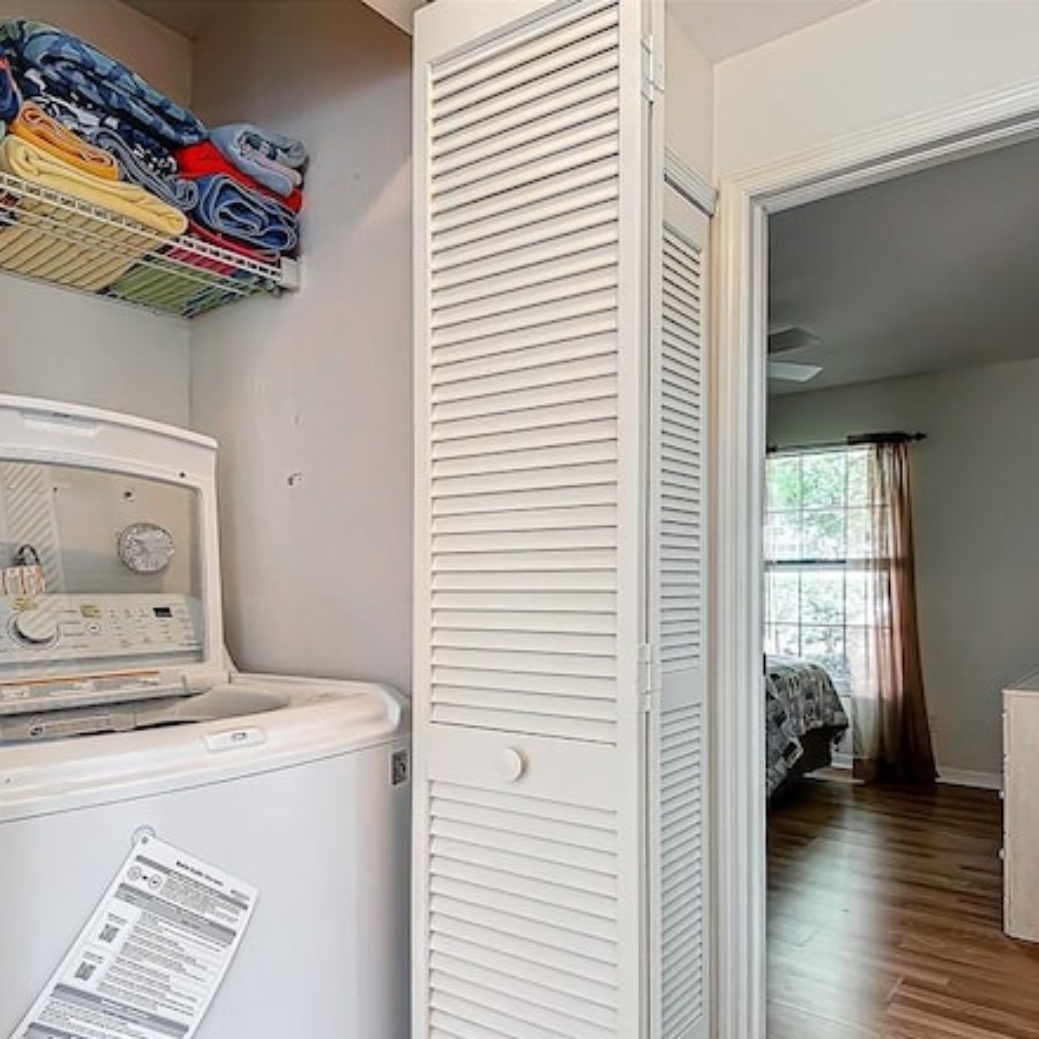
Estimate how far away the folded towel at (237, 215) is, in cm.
180.4
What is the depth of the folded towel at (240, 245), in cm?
180.3
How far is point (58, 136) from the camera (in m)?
1.494
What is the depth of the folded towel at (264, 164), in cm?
184.1
